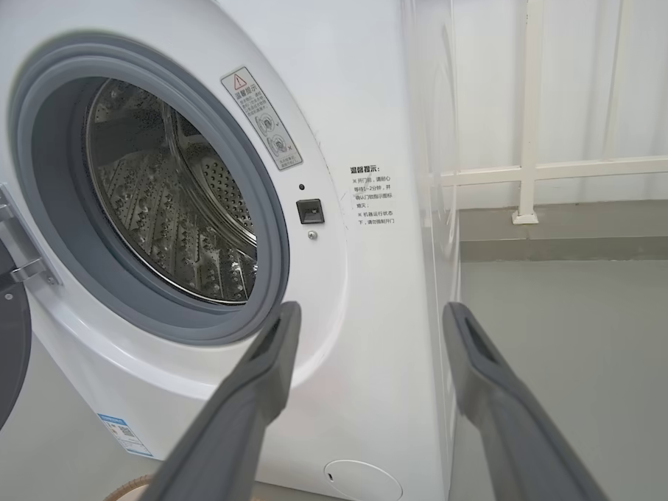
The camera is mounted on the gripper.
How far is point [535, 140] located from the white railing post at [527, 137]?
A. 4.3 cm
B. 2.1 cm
B
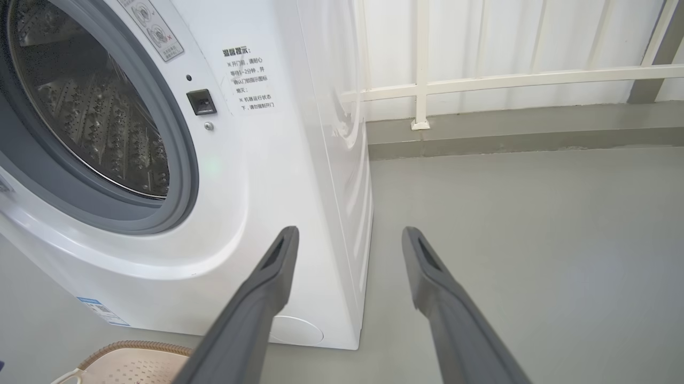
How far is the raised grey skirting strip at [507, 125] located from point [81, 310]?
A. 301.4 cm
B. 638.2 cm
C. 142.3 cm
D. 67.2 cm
C
